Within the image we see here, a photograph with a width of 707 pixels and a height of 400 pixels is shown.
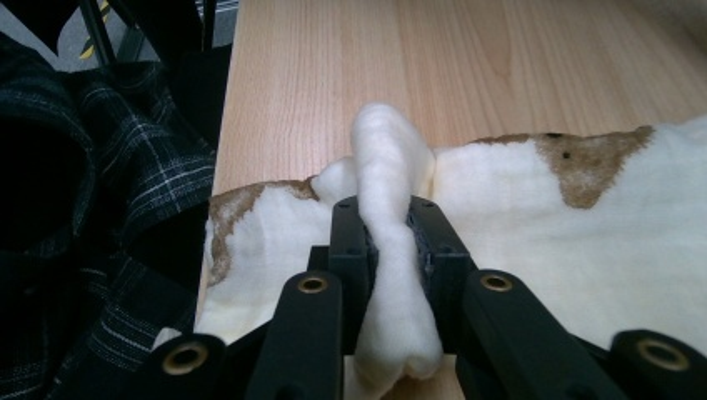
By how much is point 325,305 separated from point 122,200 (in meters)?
0.184

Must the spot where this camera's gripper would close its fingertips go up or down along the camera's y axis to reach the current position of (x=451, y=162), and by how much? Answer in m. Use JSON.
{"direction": "up", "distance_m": 0.018}

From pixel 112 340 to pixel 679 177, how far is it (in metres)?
0.238

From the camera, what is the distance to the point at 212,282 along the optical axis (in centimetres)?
10.4

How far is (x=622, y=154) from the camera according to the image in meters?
0.121

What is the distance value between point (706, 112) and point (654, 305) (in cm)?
7.2

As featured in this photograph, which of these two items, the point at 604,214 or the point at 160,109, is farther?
the point at 160,109

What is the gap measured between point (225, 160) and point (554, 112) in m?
0.129

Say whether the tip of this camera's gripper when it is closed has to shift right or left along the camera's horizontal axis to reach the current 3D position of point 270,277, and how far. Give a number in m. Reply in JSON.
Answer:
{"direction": "left", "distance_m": 0.031}

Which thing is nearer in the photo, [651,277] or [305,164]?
[651,277]

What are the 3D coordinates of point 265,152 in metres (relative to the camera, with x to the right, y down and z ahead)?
(-0.035, -0.019, 0.148)

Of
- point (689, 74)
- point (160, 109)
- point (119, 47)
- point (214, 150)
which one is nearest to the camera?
point (689, 74)

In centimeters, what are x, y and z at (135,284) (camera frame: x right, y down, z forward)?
(-10.9, 4.3, 18.2)

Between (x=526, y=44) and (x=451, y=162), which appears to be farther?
(x=526, y=44)

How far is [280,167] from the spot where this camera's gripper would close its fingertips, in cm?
5.2

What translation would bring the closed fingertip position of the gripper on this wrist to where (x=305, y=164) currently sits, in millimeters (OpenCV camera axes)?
(-27, -20, 29)

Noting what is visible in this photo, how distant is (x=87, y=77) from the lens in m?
0.241

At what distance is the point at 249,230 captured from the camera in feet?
0.365

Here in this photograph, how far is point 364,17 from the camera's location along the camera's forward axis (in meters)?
0.174

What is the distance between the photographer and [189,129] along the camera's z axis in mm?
224

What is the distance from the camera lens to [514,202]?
98 mm

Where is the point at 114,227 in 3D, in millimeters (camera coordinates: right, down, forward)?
(-131, 15, 197)

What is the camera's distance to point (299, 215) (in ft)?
0.361

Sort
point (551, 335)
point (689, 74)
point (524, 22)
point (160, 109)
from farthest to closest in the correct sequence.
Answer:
1. point (160, 109)
2. point (524, 22)
3. point (689, 74)
4. point (551, 335)

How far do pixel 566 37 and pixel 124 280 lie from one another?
23.3cm

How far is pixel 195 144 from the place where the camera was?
21.4 cm

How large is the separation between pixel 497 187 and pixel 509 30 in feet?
0.299
